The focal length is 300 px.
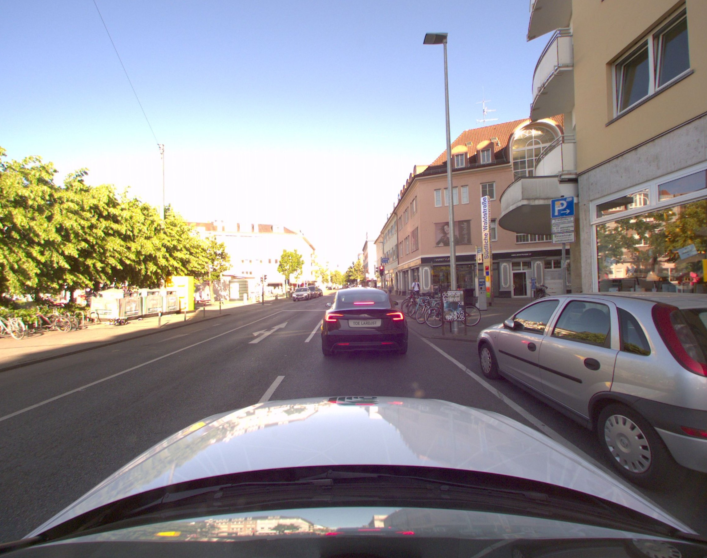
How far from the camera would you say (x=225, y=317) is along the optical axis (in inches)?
665

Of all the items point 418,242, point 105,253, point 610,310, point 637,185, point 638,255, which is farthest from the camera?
point 418,242

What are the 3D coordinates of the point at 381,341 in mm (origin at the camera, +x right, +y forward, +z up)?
(542, 5768, -1193)

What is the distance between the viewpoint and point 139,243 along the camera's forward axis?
16115 millimetres

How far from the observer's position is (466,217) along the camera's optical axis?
26.2 meters

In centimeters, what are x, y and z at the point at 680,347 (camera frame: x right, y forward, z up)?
(235, 218, -49)

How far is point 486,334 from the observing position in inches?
189

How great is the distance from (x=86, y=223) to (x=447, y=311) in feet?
48.5

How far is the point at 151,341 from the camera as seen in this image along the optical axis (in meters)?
9.64

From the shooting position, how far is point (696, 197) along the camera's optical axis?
586 centimetres

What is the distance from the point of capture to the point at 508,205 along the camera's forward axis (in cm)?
995

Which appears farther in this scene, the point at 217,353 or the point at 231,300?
the point at 231,300

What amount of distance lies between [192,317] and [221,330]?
6.89m

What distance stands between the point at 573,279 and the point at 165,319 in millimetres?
19093

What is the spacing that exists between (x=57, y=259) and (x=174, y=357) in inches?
368

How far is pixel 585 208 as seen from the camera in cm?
847

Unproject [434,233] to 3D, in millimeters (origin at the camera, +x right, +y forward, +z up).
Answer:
(7274, 27133, 4045)

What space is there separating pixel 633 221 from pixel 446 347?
6.54 metres

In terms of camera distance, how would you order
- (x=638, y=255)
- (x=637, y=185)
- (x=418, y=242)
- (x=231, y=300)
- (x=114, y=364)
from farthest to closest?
(x=231, y=300) → (x=418, y=242) → (x=638, y=255) → (x=637, y=185) → (x=114, y=364)

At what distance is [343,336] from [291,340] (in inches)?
116

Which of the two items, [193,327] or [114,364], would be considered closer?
[114,364]

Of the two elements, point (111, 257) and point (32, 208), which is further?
point (111, 257)

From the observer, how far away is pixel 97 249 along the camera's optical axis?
13.5m
